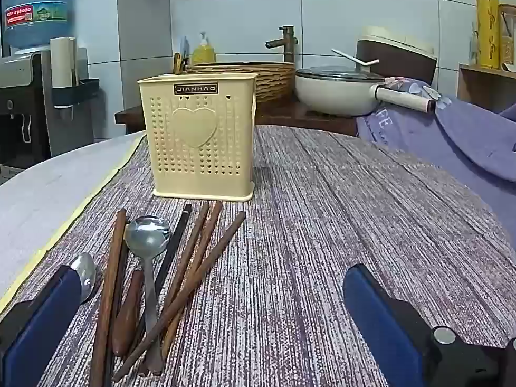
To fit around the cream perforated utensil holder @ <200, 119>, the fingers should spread 13.2 cm.
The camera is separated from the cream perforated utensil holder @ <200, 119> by 38.0 cm.
